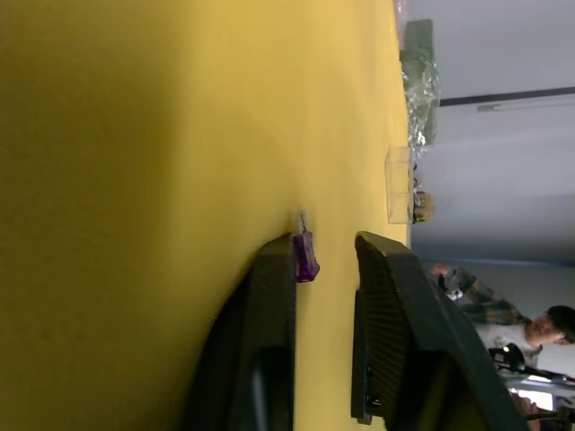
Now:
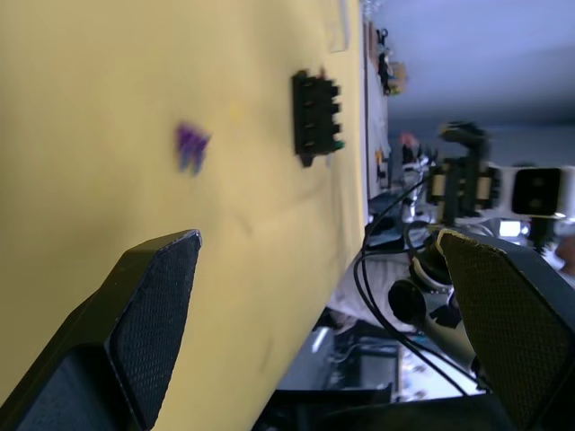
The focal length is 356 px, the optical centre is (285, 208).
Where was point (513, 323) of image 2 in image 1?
on the gripper
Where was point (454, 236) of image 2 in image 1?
on the gripper
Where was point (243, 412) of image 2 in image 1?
out of view
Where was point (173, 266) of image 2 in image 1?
on the gripper
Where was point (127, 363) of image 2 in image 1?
on the gripper
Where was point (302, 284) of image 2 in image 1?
out of view
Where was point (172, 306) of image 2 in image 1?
on the gripper
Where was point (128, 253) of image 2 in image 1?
on the gripper
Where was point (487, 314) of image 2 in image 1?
on the gripper
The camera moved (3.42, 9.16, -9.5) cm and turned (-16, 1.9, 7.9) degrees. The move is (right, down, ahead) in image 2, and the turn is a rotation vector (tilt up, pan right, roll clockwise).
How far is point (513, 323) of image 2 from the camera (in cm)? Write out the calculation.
Match in image 1: it moves with the camera, so can't triangulate
Estimated depth ≈ 6.9 cm
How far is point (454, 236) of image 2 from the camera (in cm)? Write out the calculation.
Match in image 1: it moves with the camera, so can't triangulate
Estimated depth ≈ 9.6 cm
